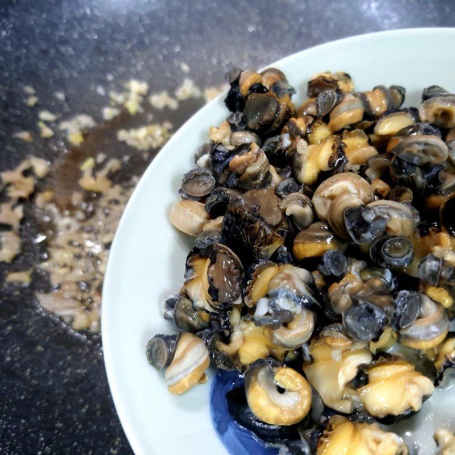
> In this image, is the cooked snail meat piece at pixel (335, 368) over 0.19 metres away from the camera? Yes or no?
yes
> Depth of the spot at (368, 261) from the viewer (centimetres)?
26.7 centimetres
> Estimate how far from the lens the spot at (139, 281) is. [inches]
11.7 inches
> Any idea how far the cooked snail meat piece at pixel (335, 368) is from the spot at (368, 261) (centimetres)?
4.1 centimetres
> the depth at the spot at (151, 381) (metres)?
0.280 metres
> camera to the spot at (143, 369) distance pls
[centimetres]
28.1 centimetres
